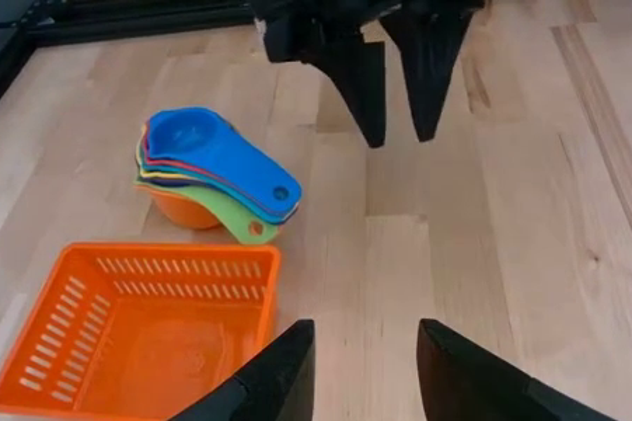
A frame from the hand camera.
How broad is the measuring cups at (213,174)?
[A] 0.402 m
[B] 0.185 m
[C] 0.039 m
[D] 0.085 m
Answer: D
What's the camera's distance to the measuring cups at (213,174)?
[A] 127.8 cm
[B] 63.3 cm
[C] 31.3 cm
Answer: C
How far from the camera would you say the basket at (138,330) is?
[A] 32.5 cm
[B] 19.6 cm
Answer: A
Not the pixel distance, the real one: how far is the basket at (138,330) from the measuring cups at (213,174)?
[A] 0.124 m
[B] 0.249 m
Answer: A
